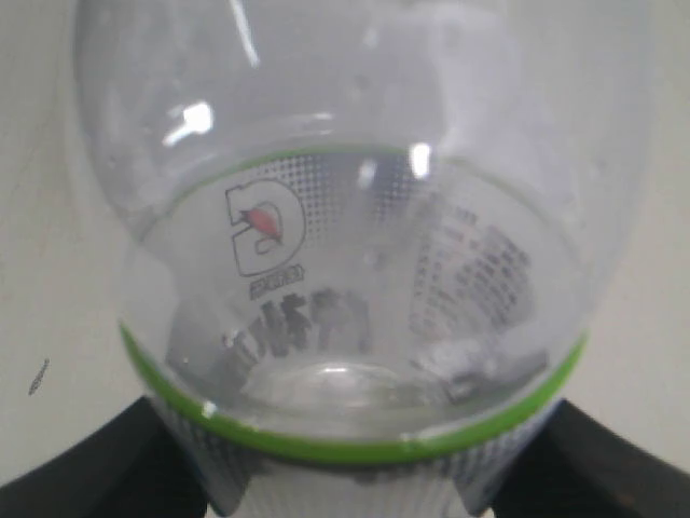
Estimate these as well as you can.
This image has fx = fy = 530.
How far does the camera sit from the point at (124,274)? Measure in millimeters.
Approx. 240 mm.
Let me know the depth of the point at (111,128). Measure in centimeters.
Approx. 28.2 cm.
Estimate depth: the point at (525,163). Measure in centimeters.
Approx. 31.3 cm.
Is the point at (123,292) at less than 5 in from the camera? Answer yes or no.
No.
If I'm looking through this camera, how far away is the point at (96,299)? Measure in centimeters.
Approx. 23.1 cm.
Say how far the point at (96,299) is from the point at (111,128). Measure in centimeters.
Approx. 10.0 cm.
